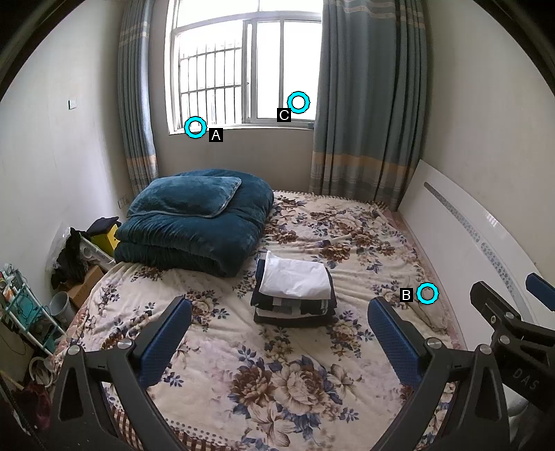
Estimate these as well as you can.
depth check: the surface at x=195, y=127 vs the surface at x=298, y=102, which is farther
surface at x=195, y=127
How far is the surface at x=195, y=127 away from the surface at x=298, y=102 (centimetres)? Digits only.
100.4
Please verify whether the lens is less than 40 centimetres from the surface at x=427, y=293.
no
